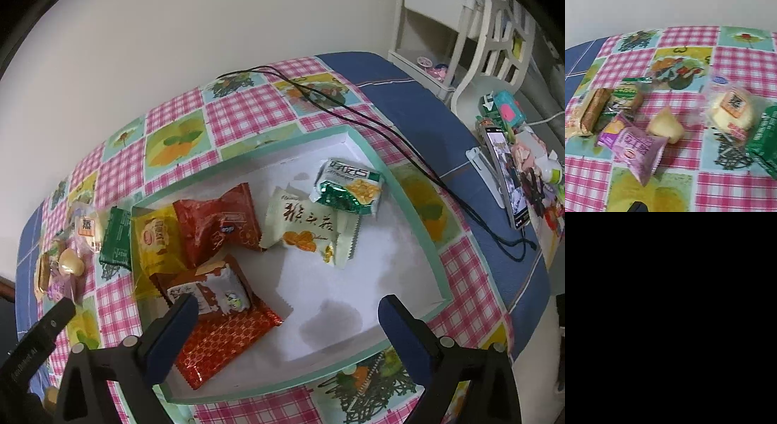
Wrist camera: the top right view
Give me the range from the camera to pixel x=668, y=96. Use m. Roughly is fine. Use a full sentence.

Measured from the camera, pixel x=668, y=96 is 0.29 meters away.

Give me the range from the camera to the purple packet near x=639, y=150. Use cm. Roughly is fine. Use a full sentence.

Seen from the camera, the purple packet near x=639, y=150 lies at a depth of 21 centimeters.

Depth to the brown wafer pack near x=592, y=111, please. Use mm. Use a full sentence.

In this image, the depth of the brown wafer pack near x=592, y=111 is roughly 279 millimeters.

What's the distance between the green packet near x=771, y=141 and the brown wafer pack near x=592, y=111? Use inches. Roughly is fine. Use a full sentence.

The real-world distance between the green packet near x=771, y=141 and the brown wafer pack near x=592, y=111 is approximately 10 inches.

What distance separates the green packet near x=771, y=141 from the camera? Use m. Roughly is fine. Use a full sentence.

From the viewpoint of this photo, the green packet near x=771, y=141 is 0.18 meters away.

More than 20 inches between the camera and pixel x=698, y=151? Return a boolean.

false

